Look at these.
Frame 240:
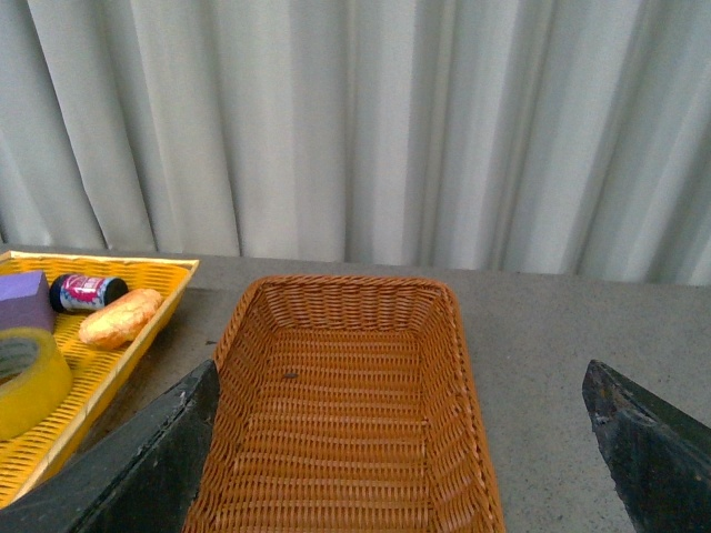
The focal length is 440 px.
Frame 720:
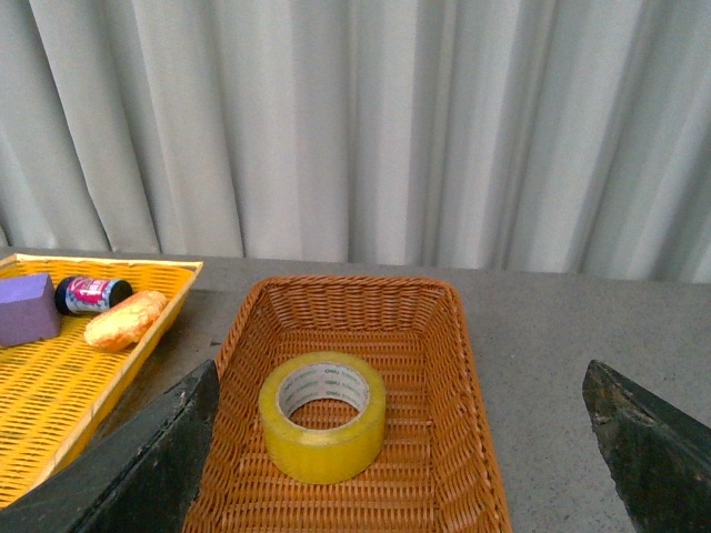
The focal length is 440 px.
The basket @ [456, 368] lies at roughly 41.8 cm from the camera.
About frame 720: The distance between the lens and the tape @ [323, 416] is 42.6 cm.
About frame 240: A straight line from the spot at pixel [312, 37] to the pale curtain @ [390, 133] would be 15.6 cm long.
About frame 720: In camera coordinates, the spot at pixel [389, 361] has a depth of 48.7 cm.
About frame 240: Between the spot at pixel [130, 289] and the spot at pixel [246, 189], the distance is 21.7 cm.
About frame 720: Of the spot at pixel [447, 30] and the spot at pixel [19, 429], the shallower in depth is the spot at pixel [19, 429].
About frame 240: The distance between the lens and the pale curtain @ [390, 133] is 60.7 cm.
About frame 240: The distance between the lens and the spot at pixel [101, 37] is 57.2 cm.
